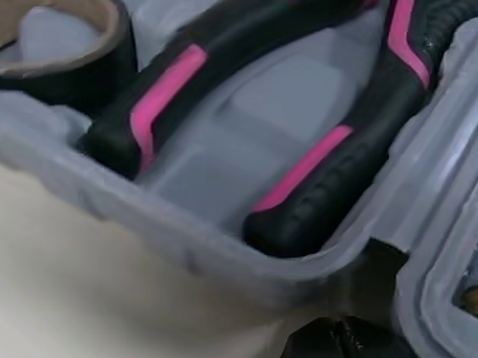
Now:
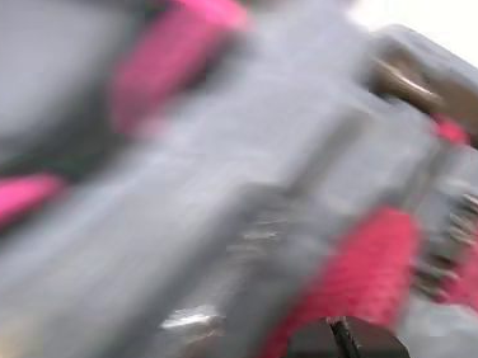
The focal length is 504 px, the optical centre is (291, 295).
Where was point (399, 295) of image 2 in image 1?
out of view
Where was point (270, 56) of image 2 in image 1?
out of view
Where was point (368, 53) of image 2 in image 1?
out of view
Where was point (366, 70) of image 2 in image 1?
out of view
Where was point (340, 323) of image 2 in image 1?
on the gripper
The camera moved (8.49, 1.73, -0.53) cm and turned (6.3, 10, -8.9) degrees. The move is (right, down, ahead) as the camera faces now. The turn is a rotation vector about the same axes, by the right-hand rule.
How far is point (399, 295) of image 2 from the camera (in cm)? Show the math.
Match in image 1: out of view, so can't triangulate
Depth by eye ≈ 12.8 cm
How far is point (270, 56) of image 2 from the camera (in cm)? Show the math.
Match in image 1: out of view, so can't triangulate
Depth by eye ≈ 17.3 cm
